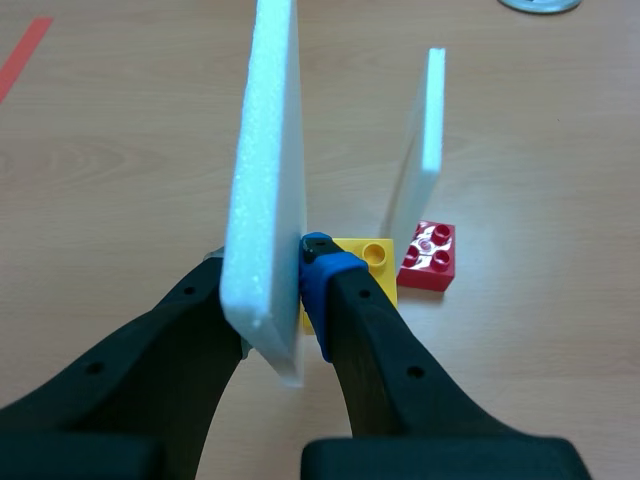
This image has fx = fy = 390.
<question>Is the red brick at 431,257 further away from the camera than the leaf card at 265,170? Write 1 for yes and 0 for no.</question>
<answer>1</answer>
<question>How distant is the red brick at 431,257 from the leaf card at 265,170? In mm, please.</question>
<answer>Best guess: 155 millimeters.</answer>
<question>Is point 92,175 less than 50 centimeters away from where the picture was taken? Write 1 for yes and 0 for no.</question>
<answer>1</answer>
